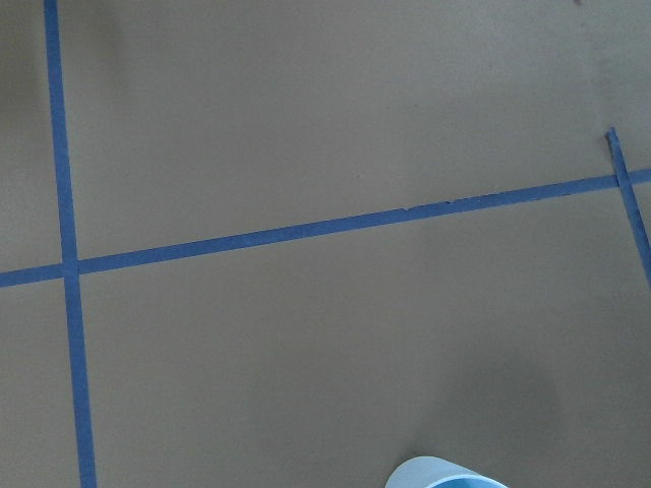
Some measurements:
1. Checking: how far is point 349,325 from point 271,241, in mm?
~79 millimeters
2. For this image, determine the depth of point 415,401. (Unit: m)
~0.315 meters
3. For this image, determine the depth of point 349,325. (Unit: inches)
~12.7 inches
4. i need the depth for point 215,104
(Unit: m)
~0.346 meters
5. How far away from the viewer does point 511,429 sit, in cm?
~31.5 centimeters
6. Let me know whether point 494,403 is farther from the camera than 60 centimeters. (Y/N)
N
